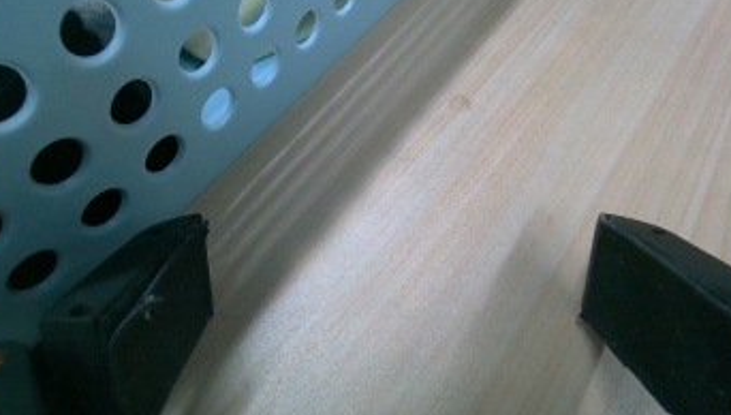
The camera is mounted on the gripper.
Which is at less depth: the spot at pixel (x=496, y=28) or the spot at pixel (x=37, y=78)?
The spot at pixel (x=37, y=78).
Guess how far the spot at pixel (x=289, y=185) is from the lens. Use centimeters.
11.6 cm.
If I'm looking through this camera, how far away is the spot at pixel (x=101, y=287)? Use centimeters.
6.3 cm.
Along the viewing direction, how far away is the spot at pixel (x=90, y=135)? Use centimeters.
7.2 cm.
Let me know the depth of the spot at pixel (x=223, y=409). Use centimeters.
9.1 cm.
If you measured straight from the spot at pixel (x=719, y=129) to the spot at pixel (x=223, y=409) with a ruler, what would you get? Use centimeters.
14.5 cm.
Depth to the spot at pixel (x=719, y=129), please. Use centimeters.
12.9 cm.
